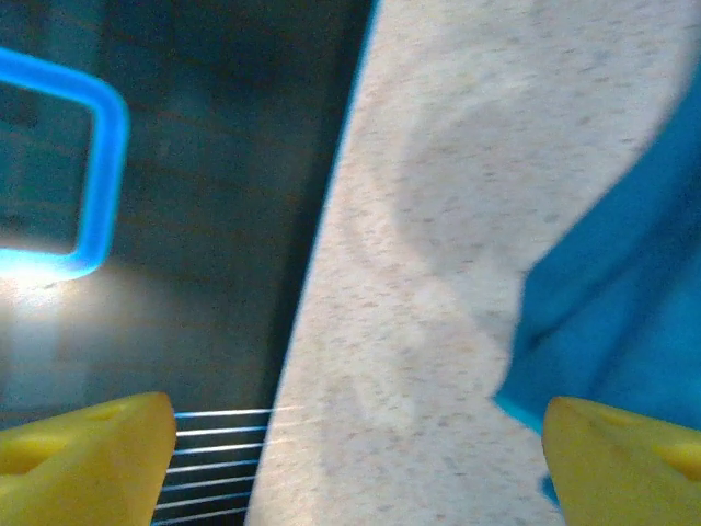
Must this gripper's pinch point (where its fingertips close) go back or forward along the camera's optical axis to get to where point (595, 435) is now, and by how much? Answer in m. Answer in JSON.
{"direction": "back", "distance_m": 0.019}

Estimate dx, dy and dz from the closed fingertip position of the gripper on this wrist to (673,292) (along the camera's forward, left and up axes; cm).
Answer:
(3.6, -9.8, 2.5)

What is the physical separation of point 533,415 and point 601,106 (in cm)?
12.1

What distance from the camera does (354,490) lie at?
0.857 feet

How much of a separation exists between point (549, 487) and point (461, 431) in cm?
4.6

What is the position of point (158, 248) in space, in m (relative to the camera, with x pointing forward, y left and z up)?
(0.305, 0.138, 0.010)

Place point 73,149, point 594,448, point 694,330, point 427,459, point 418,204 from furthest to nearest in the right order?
point 73,149 → point 418,204 → point 427,459 → point 694,330 → point 594,448

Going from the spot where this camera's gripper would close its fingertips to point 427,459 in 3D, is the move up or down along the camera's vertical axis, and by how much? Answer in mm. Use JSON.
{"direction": "down", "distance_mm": 66}

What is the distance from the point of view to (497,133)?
0.660 ft

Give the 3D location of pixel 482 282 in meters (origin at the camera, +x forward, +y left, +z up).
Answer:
(0.199, -0.062, -0.009)

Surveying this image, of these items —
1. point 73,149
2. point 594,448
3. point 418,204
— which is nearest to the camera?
point 594,448

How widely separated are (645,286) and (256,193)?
0.261m

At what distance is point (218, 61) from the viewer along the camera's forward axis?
0.944 ft

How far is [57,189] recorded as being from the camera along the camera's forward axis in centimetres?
26.5

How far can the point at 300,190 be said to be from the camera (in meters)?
0.345

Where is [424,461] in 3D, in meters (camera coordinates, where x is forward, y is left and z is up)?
(0.217, -0.038, -0.102)

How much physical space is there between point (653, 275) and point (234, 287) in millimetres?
282

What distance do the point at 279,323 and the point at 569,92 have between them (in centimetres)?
27.9

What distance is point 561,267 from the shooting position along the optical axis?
16.5cm

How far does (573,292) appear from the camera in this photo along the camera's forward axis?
158mm

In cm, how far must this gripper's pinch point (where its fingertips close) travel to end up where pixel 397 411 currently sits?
15.5

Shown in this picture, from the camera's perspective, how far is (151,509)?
8.8 centimetres

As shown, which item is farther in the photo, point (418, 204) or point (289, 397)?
point (289, 397)

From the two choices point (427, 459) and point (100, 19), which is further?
point (100, 19)

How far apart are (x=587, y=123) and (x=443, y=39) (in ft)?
0.365

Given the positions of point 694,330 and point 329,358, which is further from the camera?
point 329,358

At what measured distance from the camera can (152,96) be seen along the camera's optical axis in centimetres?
27.5
